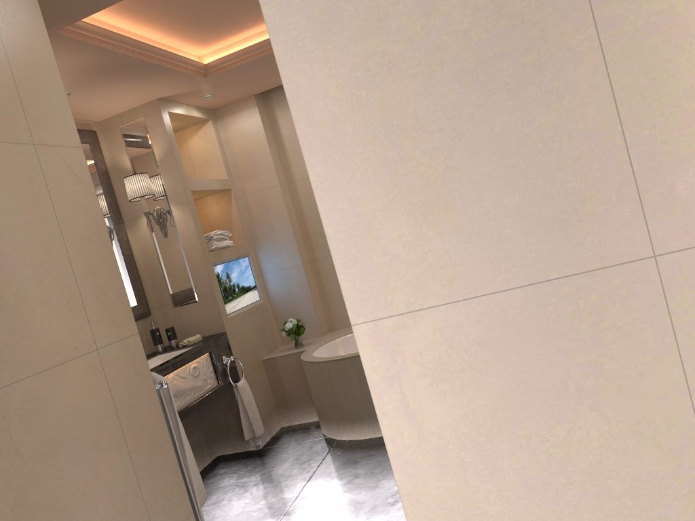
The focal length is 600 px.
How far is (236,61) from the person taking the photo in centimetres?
383

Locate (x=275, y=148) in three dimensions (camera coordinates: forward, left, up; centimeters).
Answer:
(480, 57, 90)

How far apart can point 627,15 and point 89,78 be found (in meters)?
3.21

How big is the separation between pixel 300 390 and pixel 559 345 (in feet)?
12.3

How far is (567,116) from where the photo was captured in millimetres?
802

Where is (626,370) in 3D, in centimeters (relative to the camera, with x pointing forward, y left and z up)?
(82, -38, -15)

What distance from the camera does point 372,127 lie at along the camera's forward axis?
2.88ft

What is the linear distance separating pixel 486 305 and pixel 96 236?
4.80ft

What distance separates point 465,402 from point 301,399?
3700 mm

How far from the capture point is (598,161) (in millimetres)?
798

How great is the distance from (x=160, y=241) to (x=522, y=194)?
3686mm

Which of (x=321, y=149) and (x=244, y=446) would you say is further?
(x=244, y=446)

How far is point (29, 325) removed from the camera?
1.60 meters

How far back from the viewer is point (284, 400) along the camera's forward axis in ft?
14.8

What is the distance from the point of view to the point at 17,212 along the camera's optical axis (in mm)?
1654

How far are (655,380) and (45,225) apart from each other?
1.60 m

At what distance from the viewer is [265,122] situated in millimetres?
4736

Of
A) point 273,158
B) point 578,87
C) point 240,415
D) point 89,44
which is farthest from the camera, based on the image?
point 273,158

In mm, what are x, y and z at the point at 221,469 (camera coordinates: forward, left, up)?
(3974, 831, -1382)

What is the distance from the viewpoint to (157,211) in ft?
13.6

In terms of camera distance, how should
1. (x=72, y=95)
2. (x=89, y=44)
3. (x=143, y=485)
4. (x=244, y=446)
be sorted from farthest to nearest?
(x=244, y=446) > (x=72, y=95) > (x=89, y=44) > (x=143, y=485)

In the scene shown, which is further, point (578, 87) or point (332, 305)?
point (332, 305)
